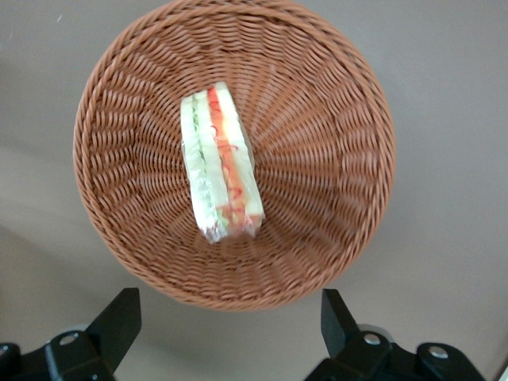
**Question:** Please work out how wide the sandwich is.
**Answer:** Close to 5.2 centimetres.

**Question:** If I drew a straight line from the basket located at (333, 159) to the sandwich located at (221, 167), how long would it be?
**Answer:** Close to 13.6 centimetres.

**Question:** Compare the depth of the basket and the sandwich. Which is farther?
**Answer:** I'd go with the basket.

